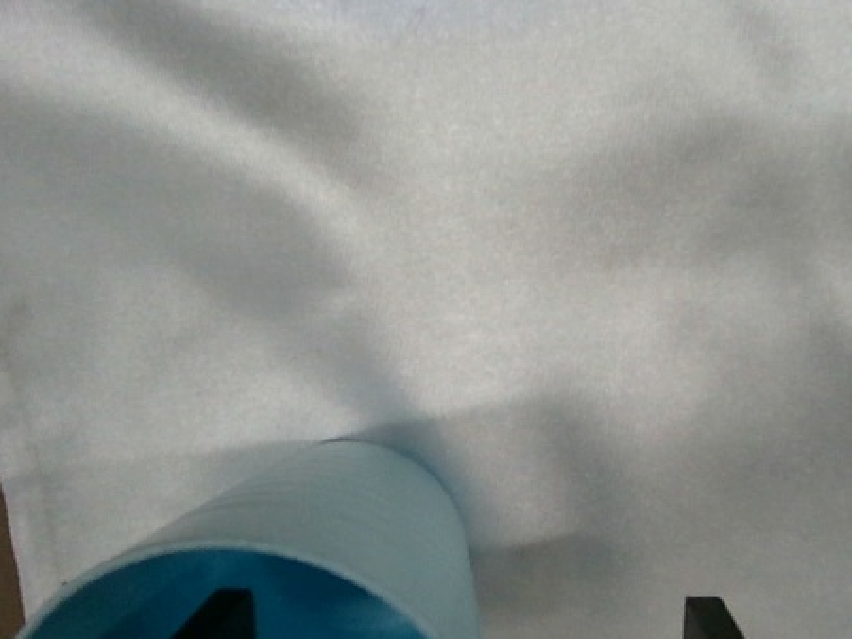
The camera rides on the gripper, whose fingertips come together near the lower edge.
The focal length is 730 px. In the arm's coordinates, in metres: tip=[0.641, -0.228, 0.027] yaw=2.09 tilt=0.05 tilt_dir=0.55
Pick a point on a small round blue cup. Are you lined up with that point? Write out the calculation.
Small round blue cup: at (344, 541)
Going straight down, the gripper lands at: (476, 576)
Offset right in the picture: about -0.017 m
Offset up in the picture: about 0.036 m
Picture right, in the arm's axes = (cos(yaw), sin(yaw)) = (cos(2.09), sin(2.09)) = (-0.496, 0.868)
Picture up, in the arm's axes = (-sin(yaw), cos(yaw)) = (-0.868, -0.496)
Move = offset right * picture right + offset up * picture up = -0.017 * (-0.496, 0.868) + 0.036 * (-0.868, -0.496) = (-0.023, -0.033) m
Target = tip + move = (0.641, -0.228) + (-0.023, -0.033) = (0.618, -0.261) m
Distance to move = sqrt((-0.023)^2 + (-0.033)^2) = 0.040 m
Lined up (within 0.02 m)? 0.040 >= 0.02, so no
